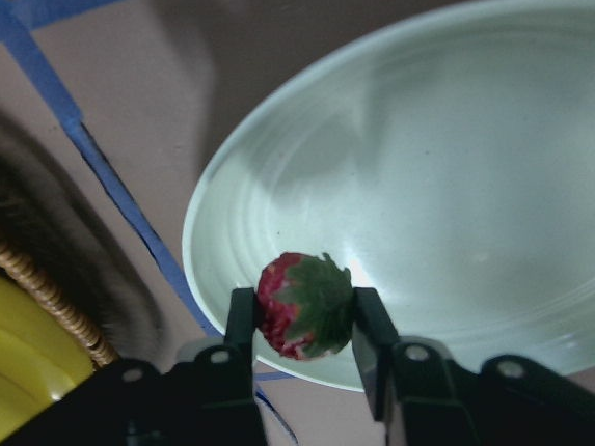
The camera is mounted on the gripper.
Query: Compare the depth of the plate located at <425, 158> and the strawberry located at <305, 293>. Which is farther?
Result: plate
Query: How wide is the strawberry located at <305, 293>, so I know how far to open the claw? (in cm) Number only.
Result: 2.7
